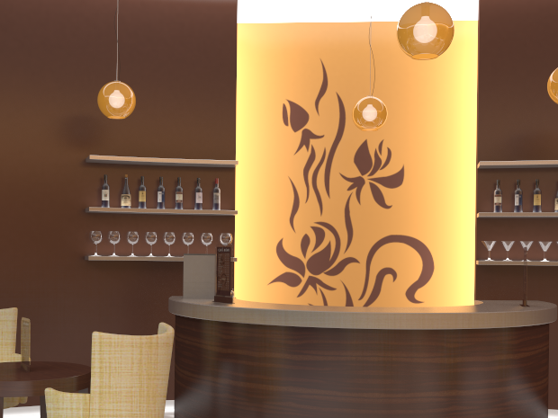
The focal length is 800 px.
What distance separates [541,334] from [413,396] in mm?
1177

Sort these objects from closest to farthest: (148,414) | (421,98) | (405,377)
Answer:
1. (148,414)
2. (405,377)
3. (421,98)

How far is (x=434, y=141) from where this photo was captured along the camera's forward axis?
8124 millimetres

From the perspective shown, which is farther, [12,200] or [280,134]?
[280,134]

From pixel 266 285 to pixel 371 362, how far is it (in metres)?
3.36

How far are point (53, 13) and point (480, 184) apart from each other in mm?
4078

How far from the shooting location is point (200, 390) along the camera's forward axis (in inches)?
211

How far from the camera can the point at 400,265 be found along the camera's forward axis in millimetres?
8061

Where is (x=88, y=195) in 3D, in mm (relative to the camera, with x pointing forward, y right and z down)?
(7033, -1690, -120)

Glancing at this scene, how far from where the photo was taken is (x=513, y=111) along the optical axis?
731 centimetres

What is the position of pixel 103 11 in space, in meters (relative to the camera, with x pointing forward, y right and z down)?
(7.17, -1.56, -1.76)

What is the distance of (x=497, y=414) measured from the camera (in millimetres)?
5023

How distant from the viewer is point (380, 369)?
189 inches

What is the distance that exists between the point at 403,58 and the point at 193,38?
85.7 inches

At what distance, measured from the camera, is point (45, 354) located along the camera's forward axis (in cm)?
681

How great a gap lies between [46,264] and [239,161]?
231 centimetres

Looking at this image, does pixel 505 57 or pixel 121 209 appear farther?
pixel 505 57

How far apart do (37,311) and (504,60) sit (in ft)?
15.4

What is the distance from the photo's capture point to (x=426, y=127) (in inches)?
320

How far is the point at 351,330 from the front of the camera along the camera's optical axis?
15.8 feet

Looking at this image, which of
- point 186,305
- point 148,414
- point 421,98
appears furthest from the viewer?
point 421,98

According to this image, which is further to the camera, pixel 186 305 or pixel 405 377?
pixel 186 305

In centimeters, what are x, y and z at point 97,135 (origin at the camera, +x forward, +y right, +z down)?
(709, -162, -66)
